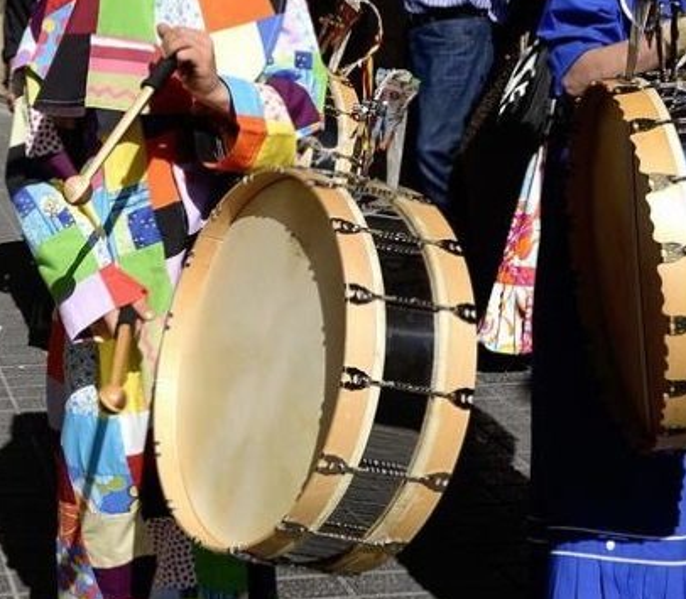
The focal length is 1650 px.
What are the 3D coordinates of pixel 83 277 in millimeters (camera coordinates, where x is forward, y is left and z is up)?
(3066, 484, 40)

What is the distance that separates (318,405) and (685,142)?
2.80ft

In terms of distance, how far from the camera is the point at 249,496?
2.77m

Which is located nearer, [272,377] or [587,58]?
[272,377]

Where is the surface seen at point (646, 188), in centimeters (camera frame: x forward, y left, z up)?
(295, -53, 20)

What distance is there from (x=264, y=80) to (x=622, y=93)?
2.18ft

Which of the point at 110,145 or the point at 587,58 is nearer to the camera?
the point at 110,145

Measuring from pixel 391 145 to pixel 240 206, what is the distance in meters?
0.70

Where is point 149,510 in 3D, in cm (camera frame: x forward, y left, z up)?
(325, 38, -41)

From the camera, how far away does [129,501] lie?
3227 millimetres

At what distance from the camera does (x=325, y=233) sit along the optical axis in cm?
266

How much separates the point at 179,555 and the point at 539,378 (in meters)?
0.94

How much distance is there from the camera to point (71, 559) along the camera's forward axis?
3.39 meters

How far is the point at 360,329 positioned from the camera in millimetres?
2542

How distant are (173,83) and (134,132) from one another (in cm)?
14

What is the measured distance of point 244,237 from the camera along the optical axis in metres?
2.93

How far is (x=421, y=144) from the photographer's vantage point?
6897 millimetres

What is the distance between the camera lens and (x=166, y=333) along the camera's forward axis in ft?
10.1

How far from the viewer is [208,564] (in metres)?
3.13

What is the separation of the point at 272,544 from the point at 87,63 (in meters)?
0.97
